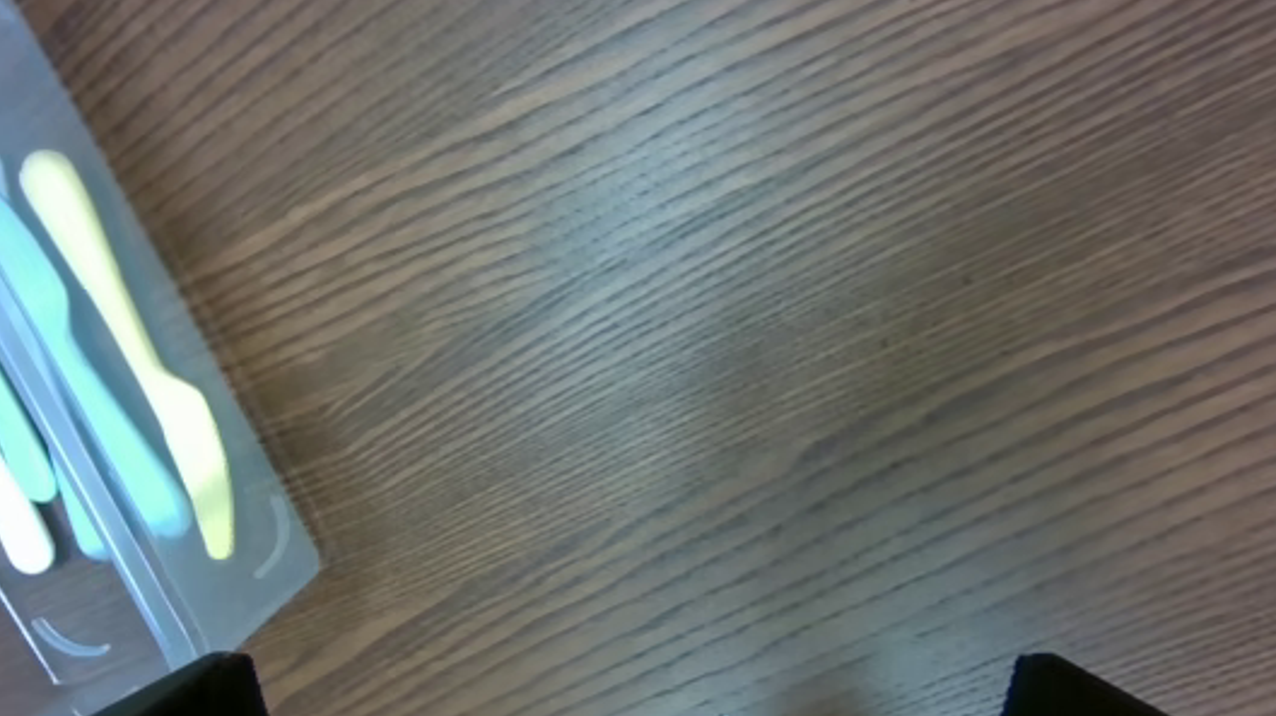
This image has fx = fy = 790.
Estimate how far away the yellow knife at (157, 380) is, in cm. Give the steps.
Real span ≈ 16.6 cm
Opposite edges: (41, 152), (233, 528)
Span in pixels = √((233 - 41)² + (528 - 152)²) = 422 px
Depth = focal length · real span / span in pixels = 790 · 16.6 / 422 = 31.1 cm
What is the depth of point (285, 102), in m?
0.297
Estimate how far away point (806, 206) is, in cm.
27.2
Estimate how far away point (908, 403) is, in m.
0.279
